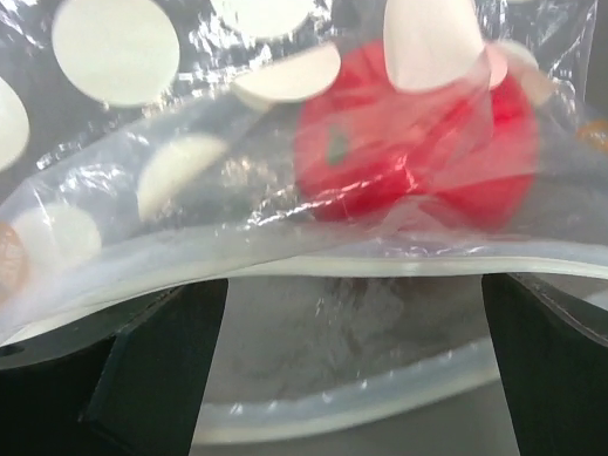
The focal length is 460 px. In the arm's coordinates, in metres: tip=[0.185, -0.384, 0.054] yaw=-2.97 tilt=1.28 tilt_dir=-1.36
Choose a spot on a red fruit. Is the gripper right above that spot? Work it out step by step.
Red fruit: at (419, 143)
Spot straight below the gripper: (352, 267)
Offset right in the image ≈ 0.025 m
Offset up in the image ≈ 0.025 m
Image right, in the arm's axes = (cos(yaw), sin(yaw)) = (cos(-2.97), sin(-2.97)) = (-0.985, -0.171)
Image up, in the arm's axes = (-sin(yaw), cos(yaw)) = (0.171, -0.985)
Move = offset right · image right + offset up · image up = 0.025 · (-0.985, -0.171) + 0.025 · (0.171, -0.985) = (-0.020, -0.029) m
Target = tip + move = (0.185, -0.384) + (-0.020, -0.029) = (0.165, -0.413) m
Length of the move = √((-0.020)² + (-0.029)²) = 0.035 m
Lined up (within 0.02 m)? 0.035 ≥ 0.02, so no
